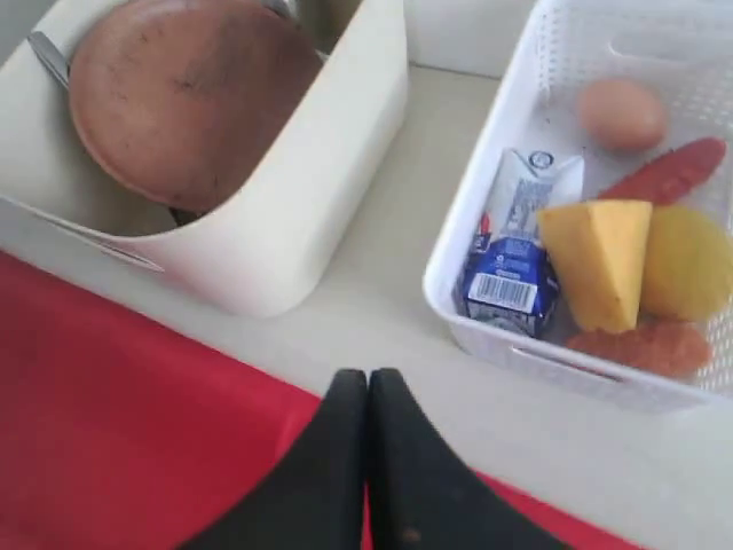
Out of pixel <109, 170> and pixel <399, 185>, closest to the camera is pixel <109, 170>.
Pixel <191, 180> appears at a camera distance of 31.8 cm.
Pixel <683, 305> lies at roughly 27.5 cm from the camera.
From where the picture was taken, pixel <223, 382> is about 34.9 cm away.
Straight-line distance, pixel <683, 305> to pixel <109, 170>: 29.7 cm.
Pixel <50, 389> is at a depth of 37.3 cm.
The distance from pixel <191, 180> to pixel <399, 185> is 14.1 cm.
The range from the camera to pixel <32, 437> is 36.1 cm.
